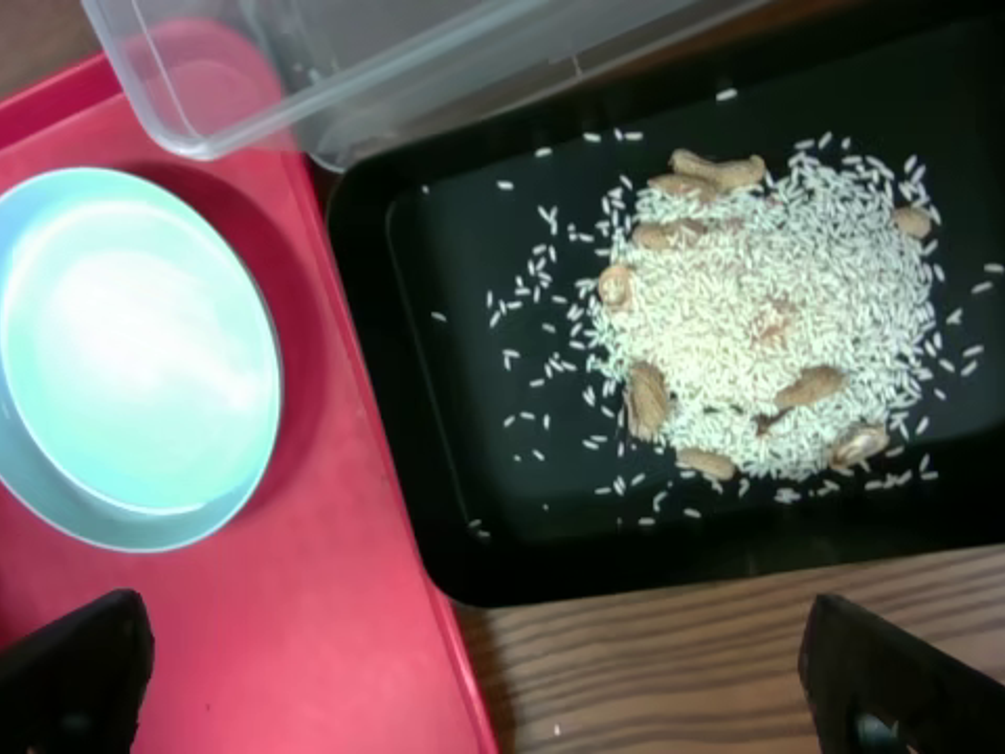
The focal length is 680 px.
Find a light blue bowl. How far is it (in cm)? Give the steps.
Location: (112, 338)
Edge pixels: (0, 199), (226, 522)
Span in pixels = sqrt((226 - 0)^2 + (522 - 199)^2) = 394 px
Real span ≈ 18.4 cm
Distance from the camera = focal length * real span / span in pixels = 680 * 18.4 / 394 = 31.8 cm
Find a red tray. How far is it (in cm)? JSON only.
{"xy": [310, 660], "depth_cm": 35.2}
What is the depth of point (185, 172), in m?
0.312
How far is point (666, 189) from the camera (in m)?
0.264
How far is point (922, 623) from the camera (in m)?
0.282
